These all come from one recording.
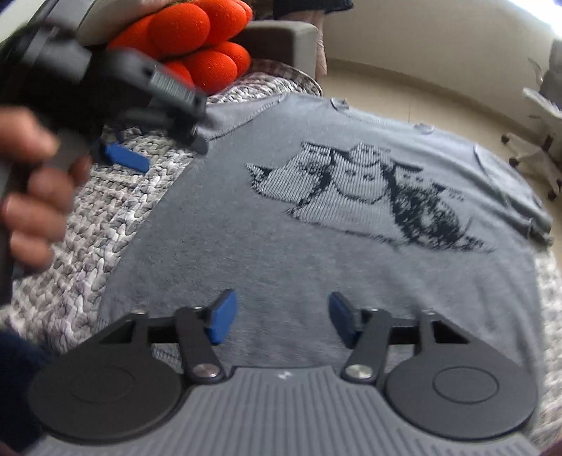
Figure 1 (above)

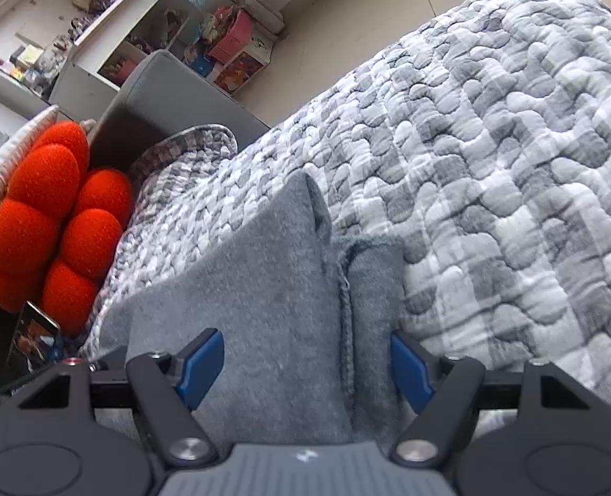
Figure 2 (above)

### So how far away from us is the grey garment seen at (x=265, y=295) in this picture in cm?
17.3

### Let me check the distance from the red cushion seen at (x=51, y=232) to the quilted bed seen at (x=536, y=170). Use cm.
65.6

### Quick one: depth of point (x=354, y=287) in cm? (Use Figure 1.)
21.1

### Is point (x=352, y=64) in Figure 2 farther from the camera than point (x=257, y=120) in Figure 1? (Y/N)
Y.

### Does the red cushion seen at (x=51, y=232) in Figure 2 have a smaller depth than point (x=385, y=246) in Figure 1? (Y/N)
N.

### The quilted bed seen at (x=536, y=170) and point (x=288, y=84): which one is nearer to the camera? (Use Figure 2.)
quilted bed seen at (x=536, y=170)

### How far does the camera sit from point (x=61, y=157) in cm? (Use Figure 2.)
54.0

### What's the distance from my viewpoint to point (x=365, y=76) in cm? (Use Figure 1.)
167.9

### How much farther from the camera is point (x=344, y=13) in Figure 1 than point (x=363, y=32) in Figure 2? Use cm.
18.8

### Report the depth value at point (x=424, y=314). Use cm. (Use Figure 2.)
15.3

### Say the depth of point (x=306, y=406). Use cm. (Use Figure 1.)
4.8

